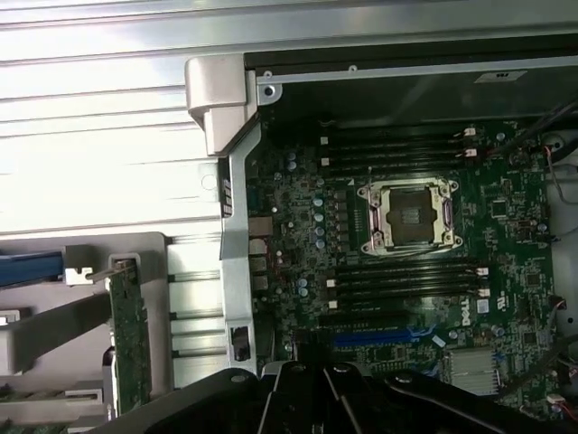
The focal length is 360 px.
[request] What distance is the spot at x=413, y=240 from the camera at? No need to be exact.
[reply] It's roughly 36 centimetres from the lens.
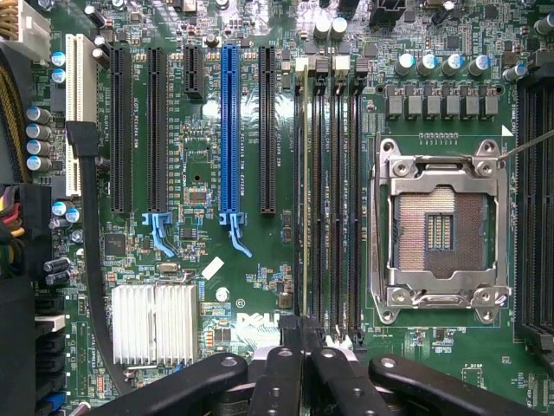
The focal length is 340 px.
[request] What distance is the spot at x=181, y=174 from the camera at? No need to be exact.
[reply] It's roughly 20 centimetres from the lens.
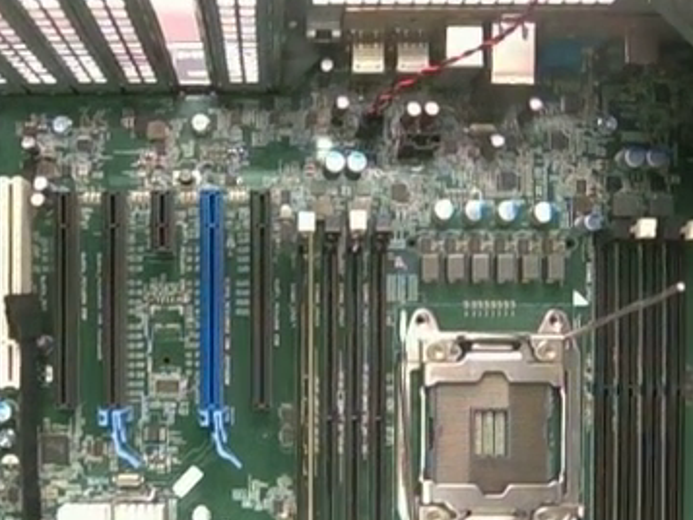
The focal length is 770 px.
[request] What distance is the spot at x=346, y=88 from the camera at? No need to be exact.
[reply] It's roughly 34 centimetres from the lens.
